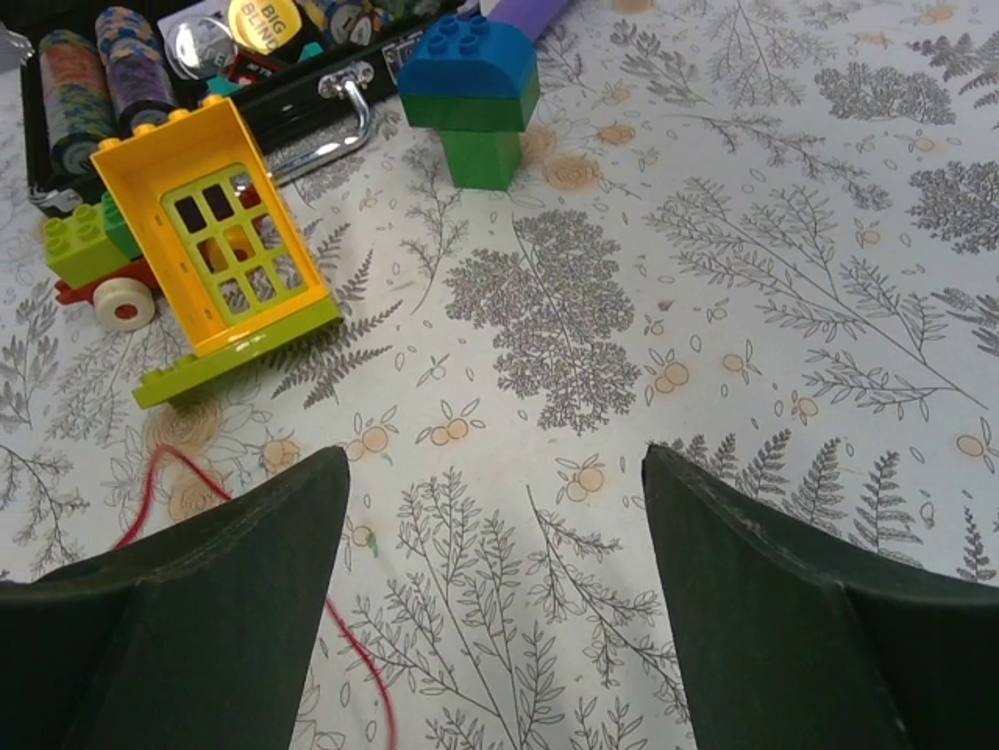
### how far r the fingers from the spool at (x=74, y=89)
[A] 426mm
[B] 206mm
[A]

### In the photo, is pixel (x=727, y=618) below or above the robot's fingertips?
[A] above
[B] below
[B]

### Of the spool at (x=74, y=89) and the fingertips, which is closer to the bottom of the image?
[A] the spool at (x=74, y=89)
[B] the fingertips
[B]

